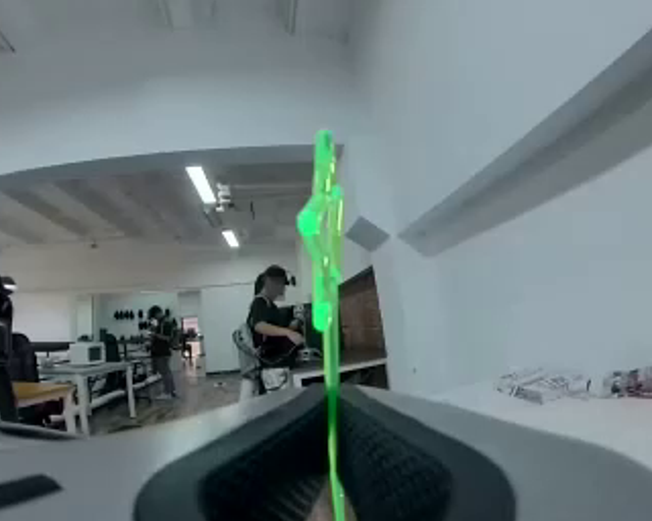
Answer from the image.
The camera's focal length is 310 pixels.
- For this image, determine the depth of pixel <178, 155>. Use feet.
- roughly 5.6 feet
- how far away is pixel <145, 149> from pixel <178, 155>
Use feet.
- roughly 0.7 feet
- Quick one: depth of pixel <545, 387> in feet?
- roughly 2.4 feet
